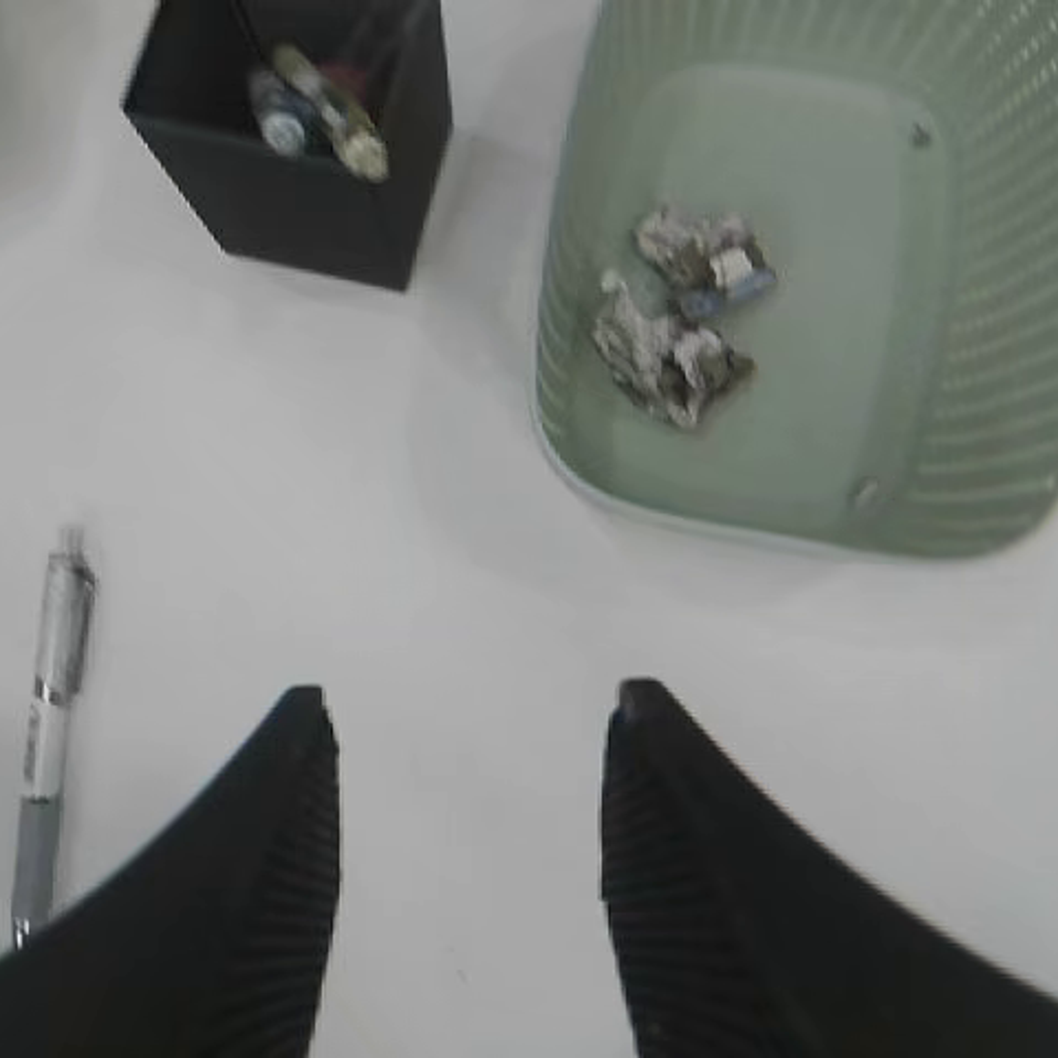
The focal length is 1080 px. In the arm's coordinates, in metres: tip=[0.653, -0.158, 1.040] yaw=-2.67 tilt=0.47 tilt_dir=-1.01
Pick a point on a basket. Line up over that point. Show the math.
Basket: at (924, 155)
Spot straight below the gripper: (485, 589)
Offset right in the image ≈ 0.161 m
Offset up in the image ≈ 0.157 m
Image right, in the arm's axes = (cos(yaw), sin(yaw)) = (cos(-2.67), sin(-2.67)) = (-0.891, -0.454)
Image up, in the arm's axes = (-sin(yaw), cos(yaw)) = (0.454, -0.891)
Move = offset right · image right + offset up · image up = 0.161 · (-0.891, -0.454) + 0.157 · (0.454, -0.891) = (-0.072, -0.213) m
Target = tip + move = (0.653, -0.158) + (-0.072, -0.213) = (0.581, -0.371) m
Length of the move = √((-0.072)² + (-0.213)²) = 0.225 m
Lined up already (within 0.02 m)? 0.225 ≥ 0.02, so no
